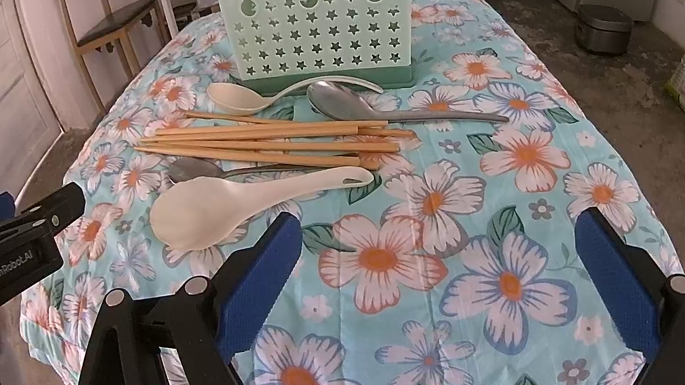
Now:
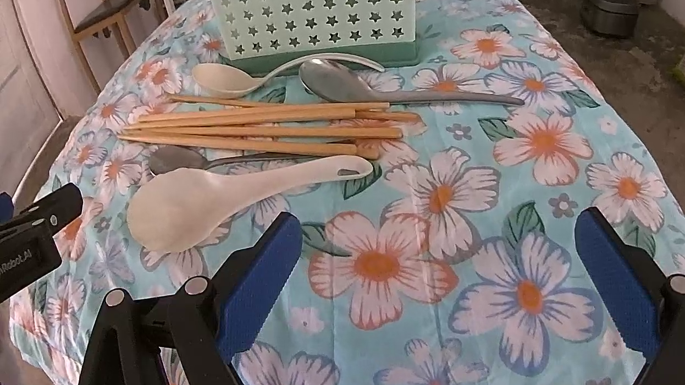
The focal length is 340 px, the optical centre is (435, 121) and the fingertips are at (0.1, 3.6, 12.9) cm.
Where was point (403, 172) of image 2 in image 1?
[401, 181]
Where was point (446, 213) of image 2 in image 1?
[438, 215]
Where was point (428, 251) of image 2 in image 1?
[422, 247]
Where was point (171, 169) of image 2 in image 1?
[191, 178]
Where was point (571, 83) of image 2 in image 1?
[553, 102]
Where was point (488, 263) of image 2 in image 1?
[474, 257]
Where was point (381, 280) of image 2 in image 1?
[382, 271]
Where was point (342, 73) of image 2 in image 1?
[345, 95]
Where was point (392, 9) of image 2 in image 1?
[390, 36]
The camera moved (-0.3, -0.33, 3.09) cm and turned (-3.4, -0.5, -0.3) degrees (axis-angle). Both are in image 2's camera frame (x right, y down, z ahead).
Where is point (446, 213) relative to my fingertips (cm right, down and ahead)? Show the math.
In image 1: (438, 215)
Lens distortion: small
With the camera's turn undone = (438, 215) rotated by (3.4, 0.5, 0.3) degrees = (440, 194)
Parallax in y = 194 - 213 = -19 px
Pixels from centre = 194 - 121 = 73 px
Depth = (focal length * move down - pixels from centre * move ahead) / parallax = (340 * (-0.33) - 73 * 3.09) / (-19) = (-112.2 - 225.57) / (-19) = -337.77 / (-19) = 17.8 cm
Right of the camera = (x - centre x) * depth / focal length = (446 - 435) * 17.8 / 340 = 0.6 cm
Down from the camera = (y - centre y) * depth / focal length = (213 - 121) * 17.8 / 340 = 4.8 cm
From the fingertips = (right, down, depth) - fingertips = (0.6, 4.8, 17.8) - (0.1, 3.6, 12.9) = (0.5, 1.2, 4.9) cm
If I closed now, would that point be between the fingertips? no
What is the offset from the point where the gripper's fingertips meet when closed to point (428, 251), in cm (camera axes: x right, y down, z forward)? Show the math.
In image 1: (422, 247)
Lens distortion: small
With the camera's turn undone = (422, 247) rotated by (3.4, 0.5, 0.3) degrees = (425, 224)
Parallax in y = 224 - 251 = -27 px
Pixels from centre = 224 - 121 = 103 px
Depth = (focal length * move down - pixels from centre * move ahead) / parallax = (340 * (-0.33) - 103 * 3.09) / (-27) = (-112.2 - 318.27) / (-27) = -430.47 / (-27) = 15.9 cm
Right of the camera ~ -0.3 cm
Down from the camera ~ 6.4 cm
From the fingertips = (right, down, depth) - fingertips = (-0.3, 6.4, 15.9) - (0.1, 3.6, 12.9) = (-0.4, 2.8, 3.0) cm
If I closed now, would that point be between the fingertips? no
